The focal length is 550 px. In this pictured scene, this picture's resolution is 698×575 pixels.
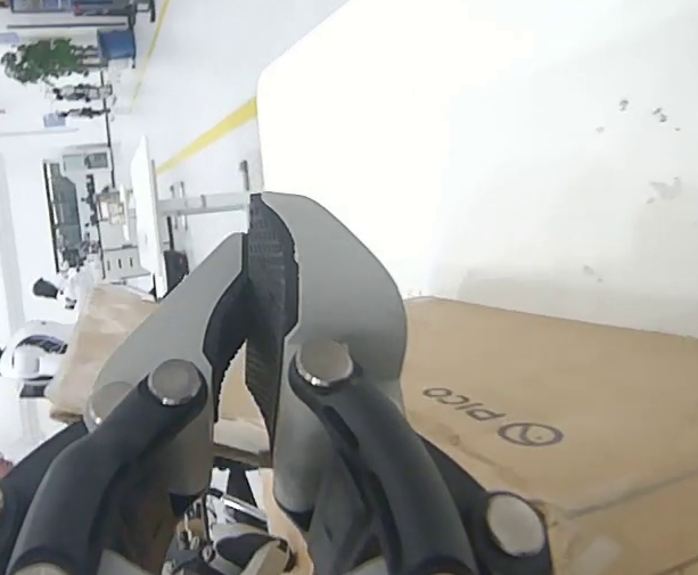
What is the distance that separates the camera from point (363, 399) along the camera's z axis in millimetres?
84

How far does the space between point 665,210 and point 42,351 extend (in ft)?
6.693

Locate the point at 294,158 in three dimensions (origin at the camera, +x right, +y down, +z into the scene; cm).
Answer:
(-7.8, -16.7, 71.0)

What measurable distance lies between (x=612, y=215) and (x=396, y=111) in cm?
22.3

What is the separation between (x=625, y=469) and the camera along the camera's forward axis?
0.532 ft

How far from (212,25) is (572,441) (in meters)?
3.577

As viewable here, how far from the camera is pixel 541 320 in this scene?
339 mm

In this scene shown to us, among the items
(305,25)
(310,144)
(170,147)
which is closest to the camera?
(310,144)

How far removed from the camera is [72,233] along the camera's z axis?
5793mm

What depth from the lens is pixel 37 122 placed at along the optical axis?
5950 mm

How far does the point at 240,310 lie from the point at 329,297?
0.076ft

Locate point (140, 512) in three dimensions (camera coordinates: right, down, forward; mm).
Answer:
(-30, 33, 76)

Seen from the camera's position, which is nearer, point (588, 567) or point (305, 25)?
point (588, 567)

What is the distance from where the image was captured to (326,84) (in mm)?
583

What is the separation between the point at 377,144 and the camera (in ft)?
1.667

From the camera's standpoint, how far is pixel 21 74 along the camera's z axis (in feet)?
17.344

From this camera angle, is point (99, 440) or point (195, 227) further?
point (195, 227)

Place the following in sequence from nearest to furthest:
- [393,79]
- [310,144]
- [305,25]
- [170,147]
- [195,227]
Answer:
[393,79]
[310,144]
[305,25]
[195,227]
[170,147]

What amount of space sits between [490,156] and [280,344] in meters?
0.308

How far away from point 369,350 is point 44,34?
6264mm

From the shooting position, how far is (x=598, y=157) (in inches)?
11.75

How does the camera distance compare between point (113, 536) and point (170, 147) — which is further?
point (170, 147)

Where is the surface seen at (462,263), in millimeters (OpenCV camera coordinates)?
(81, -17, 426)
